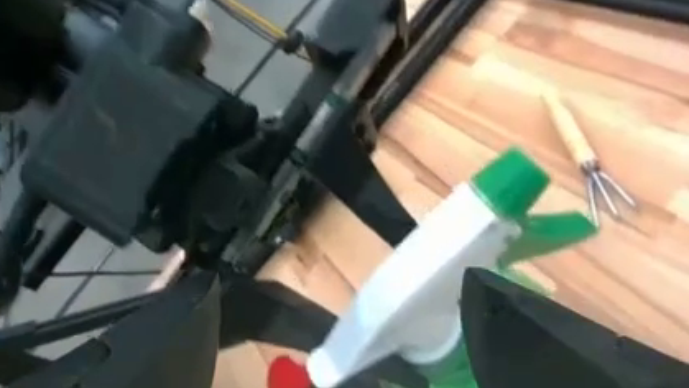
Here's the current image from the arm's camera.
Query: How far is the point at (426, 293) from where the picture was taken? Give it in mm.
Result: 148 mm
Query: Would you say the point at (117, 137) sits under 200 mm away from the camera?
Result: Yes
Query: Need to know if the point at (203, 382) is further from the camera than the point at (216, 199).
Result: No
Query: How far away does the point at (135, 94) sit from the point where this was shot? Give it in mm.
Result: 130 mm
Query: If you stretched a string from the point at (426, 293) straight to the point at (216, 199), how long would it be? Give it in mm.
Result: 75 mm
Query: Checking: how far is the point at (175, 27) from my camera right now? Give it in mm.
Result: 132 mm
